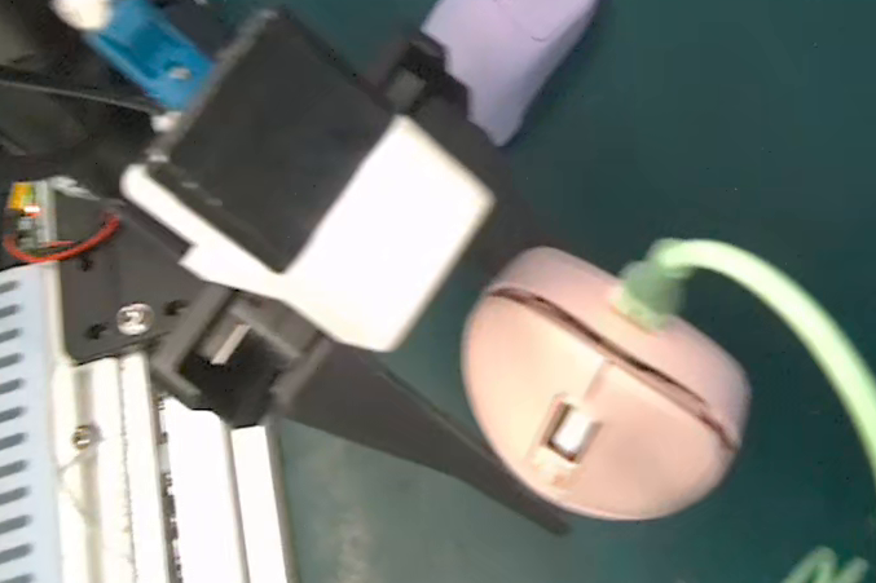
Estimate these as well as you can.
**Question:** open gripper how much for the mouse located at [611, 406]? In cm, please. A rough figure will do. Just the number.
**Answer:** 4

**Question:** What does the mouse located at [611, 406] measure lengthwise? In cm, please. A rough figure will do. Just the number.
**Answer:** 6

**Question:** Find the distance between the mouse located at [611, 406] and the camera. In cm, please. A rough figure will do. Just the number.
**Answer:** 18

